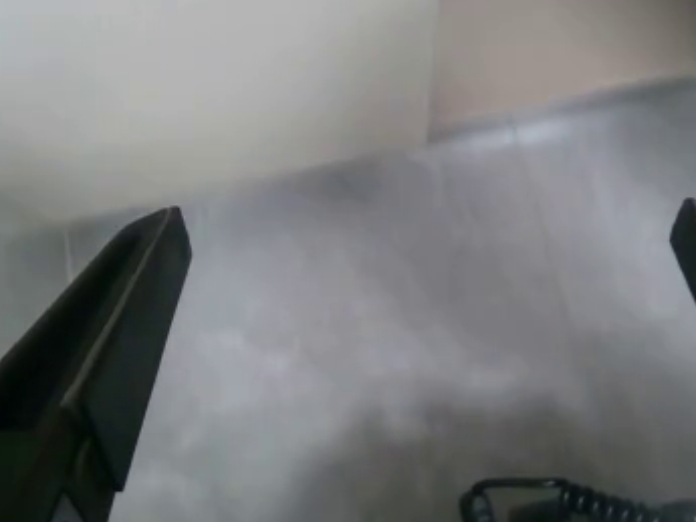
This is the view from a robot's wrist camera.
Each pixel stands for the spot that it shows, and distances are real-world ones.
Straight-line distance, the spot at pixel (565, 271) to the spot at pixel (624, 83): 21.7 cm.
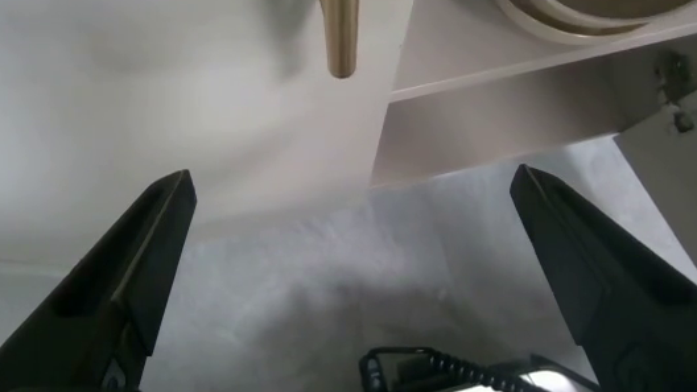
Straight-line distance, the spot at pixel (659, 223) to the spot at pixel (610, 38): 55.9 cm.
